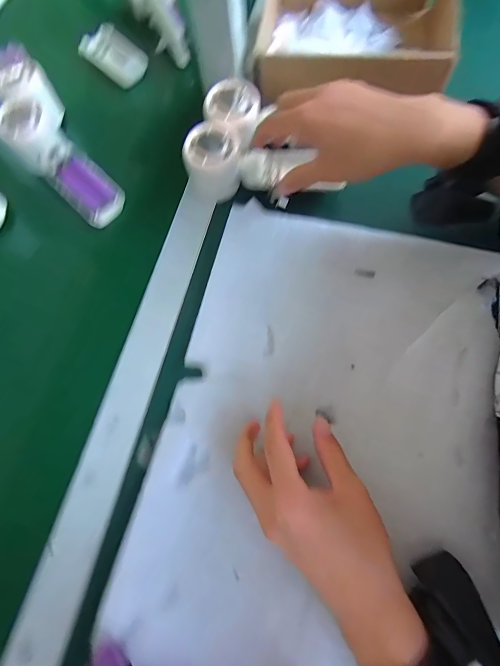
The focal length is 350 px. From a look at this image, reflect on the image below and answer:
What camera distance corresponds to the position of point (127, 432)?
0.32 m

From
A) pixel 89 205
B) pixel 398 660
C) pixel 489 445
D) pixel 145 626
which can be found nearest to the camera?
pixel 398 660

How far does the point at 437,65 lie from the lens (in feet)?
1.12

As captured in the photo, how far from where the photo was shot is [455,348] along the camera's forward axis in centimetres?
31.0

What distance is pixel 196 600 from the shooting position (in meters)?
0.26

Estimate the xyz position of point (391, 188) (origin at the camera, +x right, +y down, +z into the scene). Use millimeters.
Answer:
(138, -142, 343)

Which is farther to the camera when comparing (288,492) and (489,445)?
(489,445)

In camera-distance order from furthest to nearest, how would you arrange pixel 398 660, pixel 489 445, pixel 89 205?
1. pixel 89 205
2. pixel 489 445
3. pixel 398 660

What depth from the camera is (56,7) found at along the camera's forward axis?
117.2 centimetres

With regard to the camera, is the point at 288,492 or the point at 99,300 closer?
the point at 288,492

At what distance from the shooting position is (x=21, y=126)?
1.249 feet

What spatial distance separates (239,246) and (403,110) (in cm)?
17.6

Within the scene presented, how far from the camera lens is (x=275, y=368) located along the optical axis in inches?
12.62

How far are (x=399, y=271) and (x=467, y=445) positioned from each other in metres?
0.16

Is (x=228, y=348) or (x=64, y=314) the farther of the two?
(x=64, y=314)

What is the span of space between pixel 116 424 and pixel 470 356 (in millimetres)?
319

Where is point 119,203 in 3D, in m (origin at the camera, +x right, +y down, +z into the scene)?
(-0.148, -0.148, 0.395)

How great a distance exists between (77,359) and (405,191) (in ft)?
1.82

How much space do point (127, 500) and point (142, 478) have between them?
0.02 m

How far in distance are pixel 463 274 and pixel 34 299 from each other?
0.64 meters

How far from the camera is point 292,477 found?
0.24 meters

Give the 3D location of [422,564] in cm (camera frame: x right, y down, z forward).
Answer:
(12.2, 16.4, 25.4)

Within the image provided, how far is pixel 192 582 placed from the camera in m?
0.27
